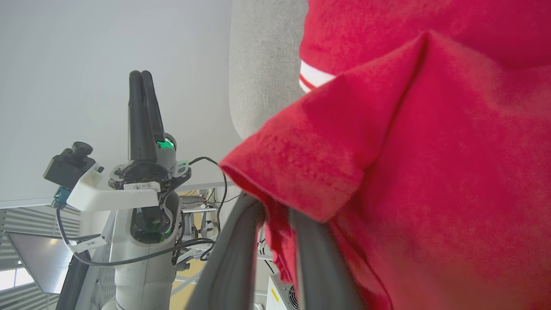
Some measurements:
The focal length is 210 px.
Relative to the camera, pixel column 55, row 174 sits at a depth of 8 inches.
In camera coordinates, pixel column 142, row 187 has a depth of 8 inches.
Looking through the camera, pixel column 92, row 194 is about 8 inches away.
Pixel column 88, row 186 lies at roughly 8 inches from the camera.
